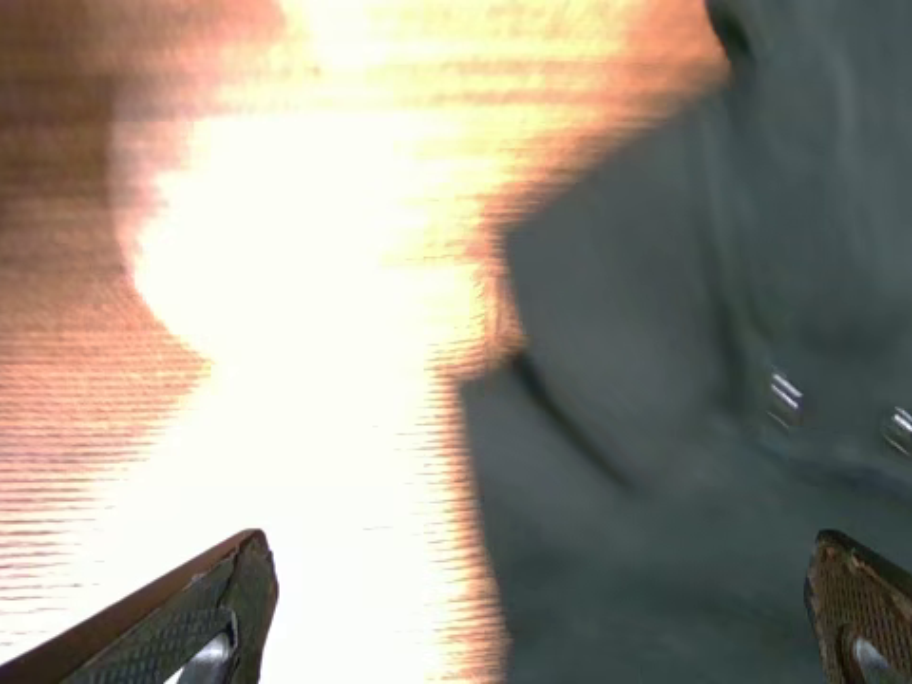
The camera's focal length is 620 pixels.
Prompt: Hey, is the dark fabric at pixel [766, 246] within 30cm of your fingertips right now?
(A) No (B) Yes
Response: B

